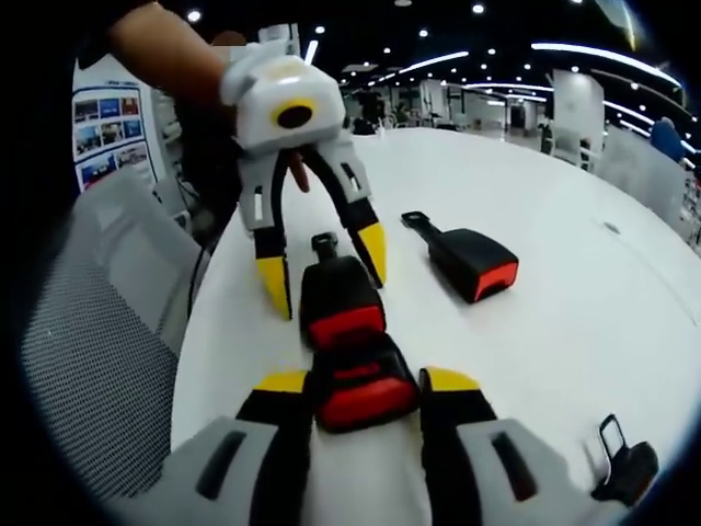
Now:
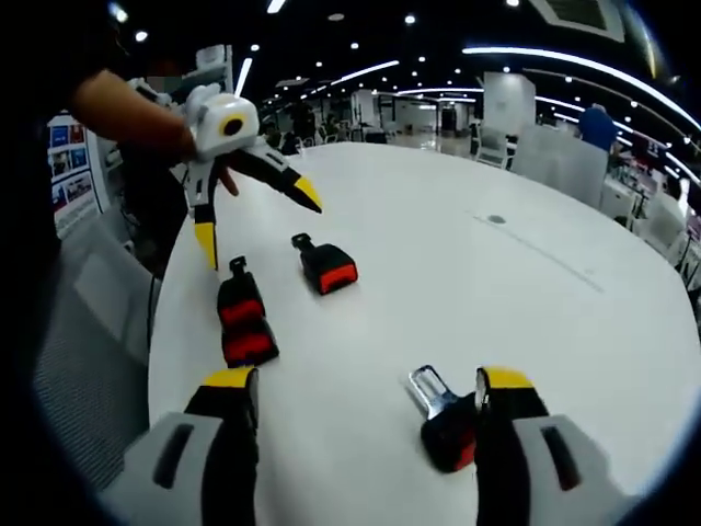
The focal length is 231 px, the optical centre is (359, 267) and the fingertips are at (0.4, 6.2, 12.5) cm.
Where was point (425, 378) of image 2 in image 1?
[610, 432]
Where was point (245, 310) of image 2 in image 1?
[355, 321]
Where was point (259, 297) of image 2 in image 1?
[377, 301]
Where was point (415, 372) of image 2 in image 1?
[602, 423]
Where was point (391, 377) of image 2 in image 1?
[574, 429]
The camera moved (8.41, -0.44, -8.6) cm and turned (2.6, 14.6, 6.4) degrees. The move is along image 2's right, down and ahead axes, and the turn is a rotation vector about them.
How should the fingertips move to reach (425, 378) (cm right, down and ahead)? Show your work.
Same point in image 1: (610, 432)
Lens distortion: too large to triangulate
Depth by eye: about 16.2 cm
Right of the camera: about 5.2 cm
Down from the camera: about 8.7 cm
Offset = (right, down, depth) - fingertips = (5.2, 8.7, 16.2) - (0.4, 6.2, 12.5) = (4.8, 2.5, 3.7) cm
Between the fingers? no
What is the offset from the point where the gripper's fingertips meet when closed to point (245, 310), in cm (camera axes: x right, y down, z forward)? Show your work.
Same point in image 1: (355, 321)
Lens distortion: too large to triangulate
Depth by eye: about 21.3 cm
Right of the camera: about -11.6 cm
Down from the camera: about 4.4 cm
Offset = (right, down, depth) - fingertips = (-11.6, 4.4, 21.3) - (0.4, 6.2, 12.5) = (-12.0, -1.8, 8.8) cm
Between the fingers? no
